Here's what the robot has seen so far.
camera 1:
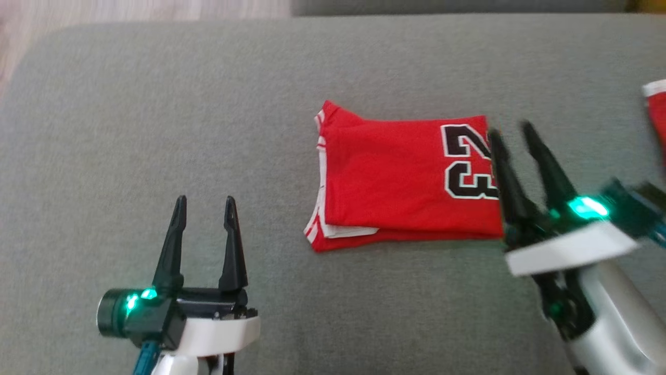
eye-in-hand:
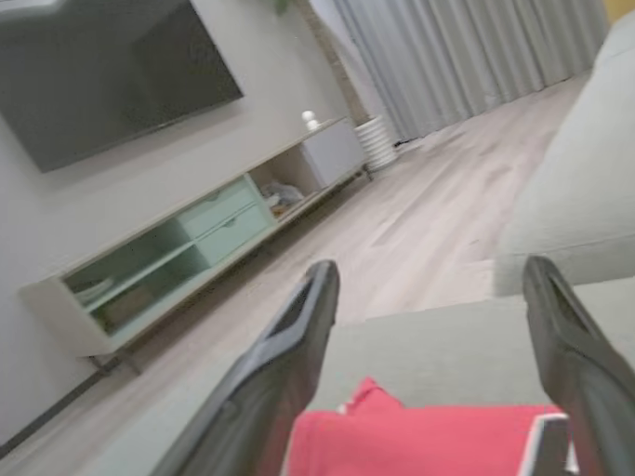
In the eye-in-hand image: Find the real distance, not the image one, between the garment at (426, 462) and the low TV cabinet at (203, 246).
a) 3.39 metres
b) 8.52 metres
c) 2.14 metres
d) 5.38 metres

c

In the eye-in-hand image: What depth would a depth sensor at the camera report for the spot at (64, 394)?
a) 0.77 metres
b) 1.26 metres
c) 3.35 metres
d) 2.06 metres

d

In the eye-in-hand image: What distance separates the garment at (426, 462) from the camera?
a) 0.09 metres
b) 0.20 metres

b

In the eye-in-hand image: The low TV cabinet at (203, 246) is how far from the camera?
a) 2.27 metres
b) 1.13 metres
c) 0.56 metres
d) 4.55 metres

a

